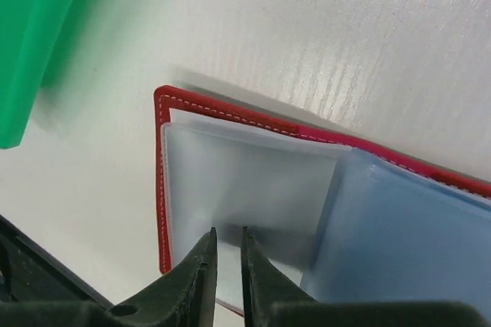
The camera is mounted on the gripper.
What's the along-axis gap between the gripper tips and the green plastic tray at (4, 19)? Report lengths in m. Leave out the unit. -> 0.050
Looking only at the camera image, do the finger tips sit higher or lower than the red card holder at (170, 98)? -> lower
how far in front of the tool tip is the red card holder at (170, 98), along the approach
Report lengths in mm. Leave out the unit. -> 38
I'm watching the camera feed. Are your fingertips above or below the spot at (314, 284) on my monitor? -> above
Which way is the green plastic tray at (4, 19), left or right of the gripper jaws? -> left
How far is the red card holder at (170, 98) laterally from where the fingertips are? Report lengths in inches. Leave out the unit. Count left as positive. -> 0.9
